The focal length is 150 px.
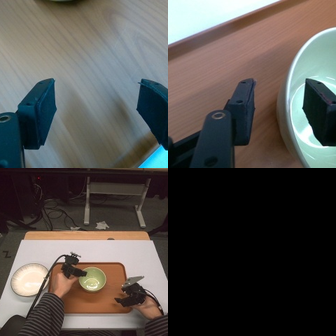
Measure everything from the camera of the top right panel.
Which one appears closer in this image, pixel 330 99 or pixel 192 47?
pixel 330 99

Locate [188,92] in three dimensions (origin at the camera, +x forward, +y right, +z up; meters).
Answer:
(0.137, -0.055, -0.008)

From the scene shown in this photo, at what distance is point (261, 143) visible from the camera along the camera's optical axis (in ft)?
0.45

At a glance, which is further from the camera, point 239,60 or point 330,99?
point 239,60

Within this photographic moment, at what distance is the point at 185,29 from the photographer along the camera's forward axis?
0.15m

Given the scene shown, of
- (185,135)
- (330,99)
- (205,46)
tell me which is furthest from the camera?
(205,46)

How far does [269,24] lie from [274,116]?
10.4 centimetres

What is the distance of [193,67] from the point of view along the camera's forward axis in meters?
0.14

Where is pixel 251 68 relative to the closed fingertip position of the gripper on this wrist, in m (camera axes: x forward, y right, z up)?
(0.043, -0.019, 0.024)

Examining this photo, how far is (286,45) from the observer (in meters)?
0.17

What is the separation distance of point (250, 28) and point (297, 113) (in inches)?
4.09

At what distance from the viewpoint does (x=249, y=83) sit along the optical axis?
0.10 m

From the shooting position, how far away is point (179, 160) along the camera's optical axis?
2.47 inches

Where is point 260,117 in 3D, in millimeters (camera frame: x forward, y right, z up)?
(144, 9, -32)

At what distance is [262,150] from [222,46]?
0.350 feet

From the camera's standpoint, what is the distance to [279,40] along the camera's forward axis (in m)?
0.17

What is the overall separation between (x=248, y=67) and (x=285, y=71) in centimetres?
4.1

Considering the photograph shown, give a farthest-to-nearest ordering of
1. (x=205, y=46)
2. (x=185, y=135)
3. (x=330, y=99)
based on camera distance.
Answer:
(x=205, y=46), (x=185, y=135), (x=330, y=99)

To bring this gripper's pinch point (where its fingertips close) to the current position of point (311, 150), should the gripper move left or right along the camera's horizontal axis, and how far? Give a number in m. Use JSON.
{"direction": "right", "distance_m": 0.035}

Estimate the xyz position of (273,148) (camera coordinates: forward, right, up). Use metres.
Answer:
(0.139, 0.020, -0.059)

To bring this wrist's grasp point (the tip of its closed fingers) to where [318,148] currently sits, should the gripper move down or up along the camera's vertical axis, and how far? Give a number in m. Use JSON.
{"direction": "down", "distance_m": 0.053}

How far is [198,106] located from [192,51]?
5.2 cm

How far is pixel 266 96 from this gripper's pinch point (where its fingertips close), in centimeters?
3.9

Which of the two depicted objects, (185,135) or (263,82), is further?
(263,82)

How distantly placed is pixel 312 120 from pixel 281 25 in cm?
12.9

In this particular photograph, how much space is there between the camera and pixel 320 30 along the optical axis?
0.19m

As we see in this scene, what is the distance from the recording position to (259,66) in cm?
15.8
